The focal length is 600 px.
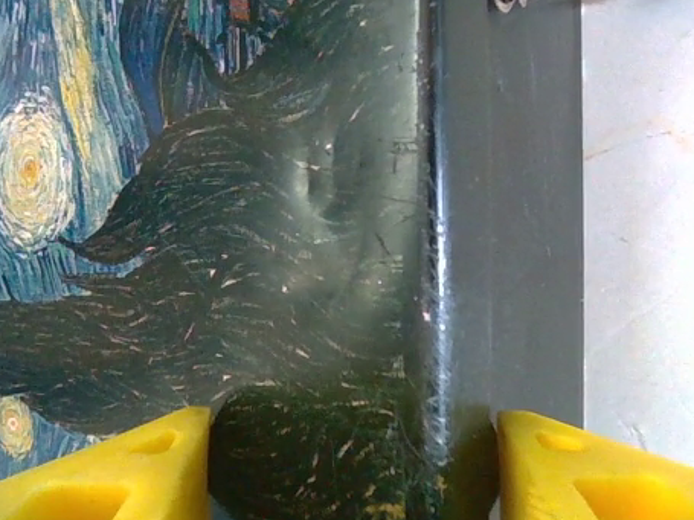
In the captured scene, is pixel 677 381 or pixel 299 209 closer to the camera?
pixel 299 209

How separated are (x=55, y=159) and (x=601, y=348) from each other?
0.407 ft

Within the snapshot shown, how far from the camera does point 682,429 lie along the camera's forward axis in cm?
13.4

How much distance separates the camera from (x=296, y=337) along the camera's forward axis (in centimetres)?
8.2

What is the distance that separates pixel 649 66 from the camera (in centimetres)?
13.0

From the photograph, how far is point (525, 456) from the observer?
0.253 ft

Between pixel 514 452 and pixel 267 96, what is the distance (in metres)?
0.06

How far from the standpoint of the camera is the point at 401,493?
0.245 feet

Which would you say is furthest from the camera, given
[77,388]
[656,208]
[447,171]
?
[656,208]

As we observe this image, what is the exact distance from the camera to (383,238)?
0.241 feet

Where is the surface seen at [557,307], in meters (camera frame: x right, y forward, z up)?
(0.042, 0.120, -0.009)

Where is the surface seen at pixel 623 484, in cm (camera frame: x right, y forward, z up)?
(3.3, 7.2, -2.6)

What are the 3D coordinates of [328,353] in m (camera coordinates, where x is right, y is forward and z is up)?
(-0.002, 0.079, -0.012)

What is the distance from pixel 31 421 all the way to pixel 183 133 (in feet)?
0.22

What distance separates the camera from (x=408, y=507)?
0.07 m

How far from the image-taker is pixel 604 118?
0.447 ft

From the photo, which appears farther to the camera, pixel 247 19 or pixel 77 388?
pixel 77 388

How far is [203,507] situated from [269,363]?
0.02 metres

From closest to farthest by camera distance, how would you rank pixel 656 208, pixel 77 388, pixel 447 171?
pixel 447 171, pixel 77 388, pixel 656 208

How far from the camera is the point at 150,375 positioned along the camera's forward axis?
9.8 centimetres

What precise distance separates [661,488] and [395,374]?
33mm

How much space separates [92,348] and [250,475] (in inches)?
1.56
